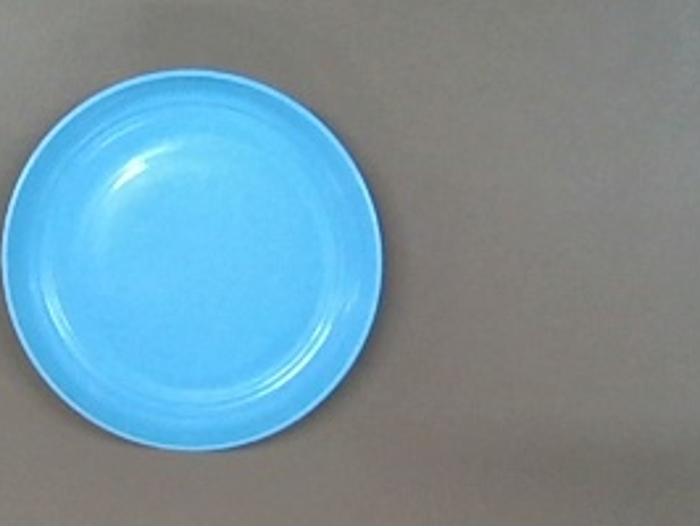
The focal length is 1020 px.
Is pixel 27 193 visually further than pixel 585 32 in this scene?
No

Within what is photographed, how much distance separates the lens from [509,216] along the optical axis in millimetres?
571

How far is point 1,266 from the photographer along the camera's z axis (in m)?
0.54

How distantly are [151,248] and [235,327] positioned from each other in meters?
0.06

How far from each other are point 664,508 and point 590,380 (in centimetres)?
9.0

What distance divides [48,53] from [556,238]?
28.9 cm

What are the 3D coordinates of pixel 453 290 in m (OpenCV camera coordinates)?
(0.056, 0.017, 0.570)

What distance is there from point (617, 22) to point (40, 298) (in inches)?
13.29

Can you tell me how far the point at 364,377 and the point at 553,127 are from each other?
6.60 inches

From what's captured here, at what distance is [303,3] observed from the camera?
552 mm

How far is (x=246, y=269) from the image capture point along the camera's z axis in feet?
1.81

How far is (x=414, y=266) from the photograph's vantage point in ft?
1.86

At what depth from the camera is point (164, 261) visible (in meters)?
0.55

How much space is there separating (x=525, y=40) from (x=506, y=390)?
187mm

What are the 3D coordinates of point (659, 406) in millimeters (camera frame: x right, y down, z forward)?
(173, 82, 586)

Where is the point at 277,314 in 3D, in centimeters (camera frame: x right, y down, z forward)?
(-4.0, 2.9, 55.4)

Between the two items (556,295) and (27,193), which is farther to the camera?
(556,295)

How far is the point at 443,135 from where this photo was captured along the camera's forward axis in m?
0.56

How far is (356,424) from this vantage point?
1.869ft

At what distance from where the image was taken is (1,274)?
1.786 ft
